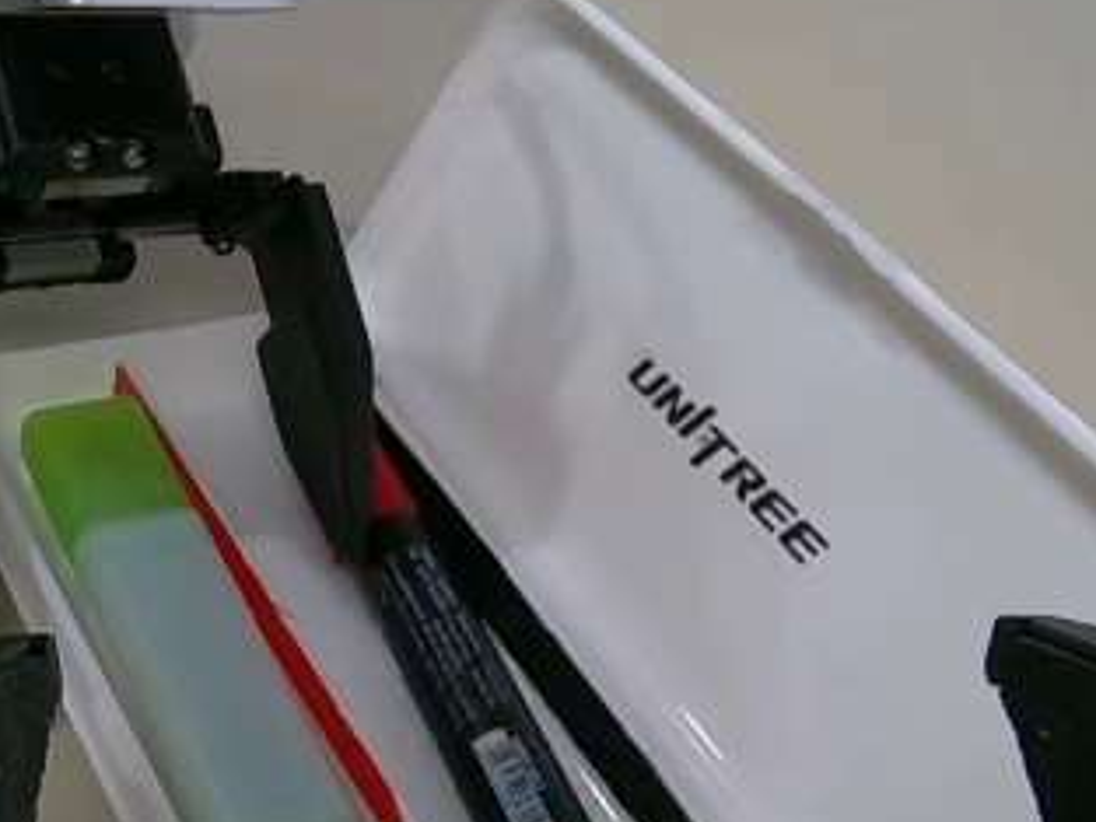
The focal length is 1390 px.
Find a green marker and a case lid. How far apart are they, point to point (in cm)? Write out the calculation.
Green marker: at (239, 757), depth ≈ 23.7 cm
Case lid: at (744, 459), depth ≈ 26.6 cm
Difference across the image ≈ 10.7 cm
Depth difference = 26.6 - 23.7 = 2.9 cm
Total distance = √(difference across the image² + depth difference²) = √(10.7² + 2.9²) = 11.1 cm
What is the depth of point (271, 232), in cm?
28.0
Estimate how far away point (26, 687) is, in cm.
9.7
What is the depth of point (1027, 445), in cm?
22.9
